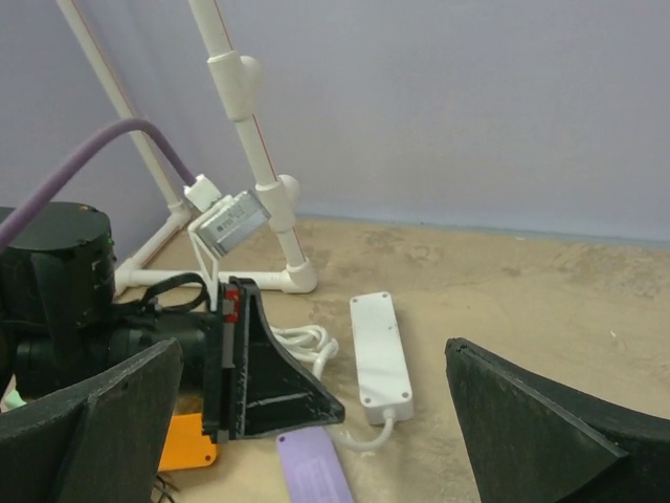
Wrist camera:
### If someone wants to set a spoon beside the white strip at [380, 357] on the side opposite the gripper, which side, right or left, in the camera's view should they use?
right

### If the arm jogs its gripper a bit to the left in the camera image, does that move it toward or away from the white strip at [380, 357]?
away from

